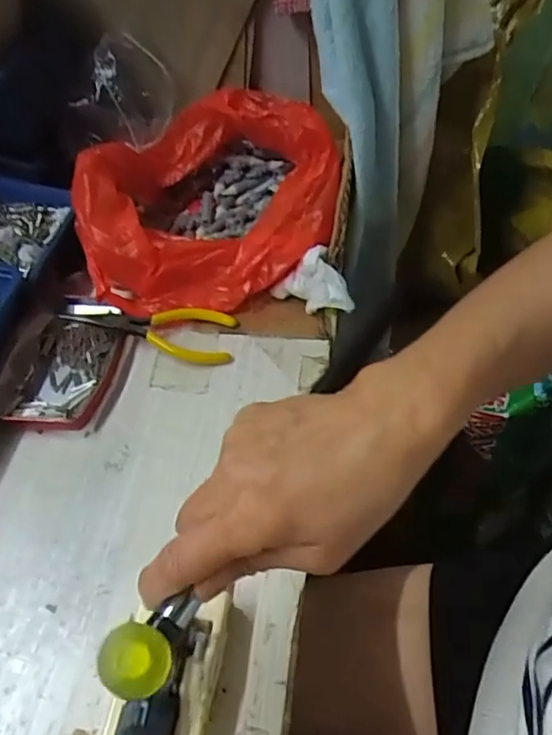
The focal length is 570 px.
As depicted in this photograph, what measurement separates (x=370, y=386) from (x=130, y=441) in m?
0.203

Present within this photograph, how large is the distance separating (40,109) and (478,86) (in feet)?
1.290

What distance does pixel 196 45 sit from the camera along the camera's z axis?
62.6cm

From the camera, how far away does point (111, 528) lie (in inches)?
13.66

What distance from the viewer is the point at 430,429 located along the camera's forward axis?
0.751 ft

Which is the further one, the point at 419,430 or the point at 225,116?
the point at 225,116

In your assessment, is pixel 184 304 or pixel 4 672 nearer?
pixel 4 672

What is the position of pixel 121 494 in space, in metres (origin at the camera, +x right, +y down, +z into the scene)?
(-0.098, 0.081, 0.360)

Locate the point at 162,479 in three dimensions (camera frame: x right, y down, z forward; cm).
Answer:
(-7.3, 7.2, 36.8)

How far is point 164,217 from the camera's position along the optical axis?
54.6 centimetres

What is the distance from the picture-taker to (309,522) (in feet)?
0.686

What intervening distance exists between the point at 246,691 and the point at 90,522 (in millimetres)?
135

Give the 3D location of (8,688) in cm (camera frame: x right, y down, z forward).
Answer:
(-13.7, 16.5, 29.2)

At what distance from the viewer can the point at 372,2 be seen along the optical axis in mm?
409

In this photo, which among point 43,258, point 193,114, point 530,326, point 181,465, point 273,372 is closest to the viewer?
point 530,326

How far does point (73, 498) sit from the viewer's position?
1.183 ft

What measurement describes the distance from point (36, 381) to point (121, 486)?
0.387 feet

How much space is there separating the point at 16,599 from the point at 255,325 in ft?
0.816

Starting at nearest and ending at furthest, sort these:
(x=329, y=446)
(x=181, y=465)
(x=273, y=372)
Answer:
(x=329, y=446) → (x=181, y=465) → (x=273, y=372)

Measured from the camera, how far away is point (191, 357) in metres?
0.426

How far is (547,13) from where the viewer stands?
50.4cm

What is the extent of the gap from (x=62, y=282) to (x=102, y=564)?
253 millimetres

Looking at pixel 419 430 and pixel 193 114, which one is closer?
pixel 419 430
